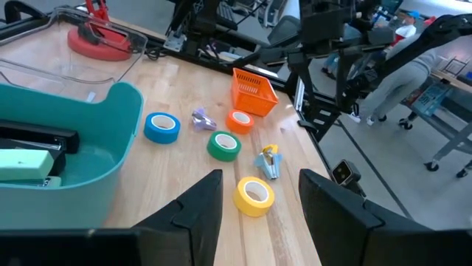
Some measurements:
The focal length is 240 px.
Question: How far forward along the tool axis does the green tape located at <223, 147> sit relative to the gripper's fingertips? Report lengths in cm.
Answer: 30.3 cm along the approach axis.

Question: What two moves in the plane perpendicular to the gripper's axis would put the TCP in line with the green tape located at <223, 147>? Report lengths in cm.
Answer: You'd move 3.7 cm left and 11.3 cm down.

